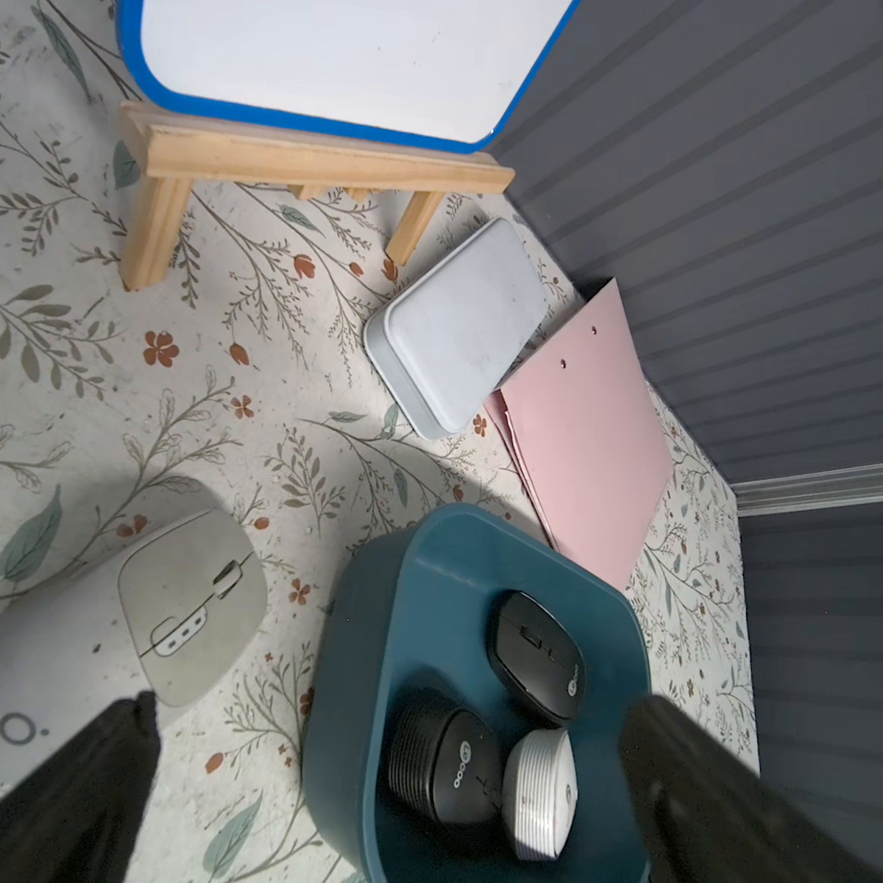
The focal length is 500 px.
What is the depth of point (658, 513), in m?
0.569
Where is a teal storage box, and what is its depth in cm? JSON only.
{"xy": [488, 556], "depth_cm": 30.3}
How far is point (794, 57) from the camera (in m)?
0.376
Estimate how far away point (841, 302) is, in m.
0.525
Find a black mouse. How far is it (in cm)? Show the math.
Position in the image: (533, 651)
Opposite edges: (494, 607), (577, 711)
Size in pixels = √((577 - 494)² + (711 - 607)²) = 133 px
Physical size ≈ 9.0 cm
Depth = focal length × physical size / size in pixels = 500 × 9.0 / 133 = 33.8 cm
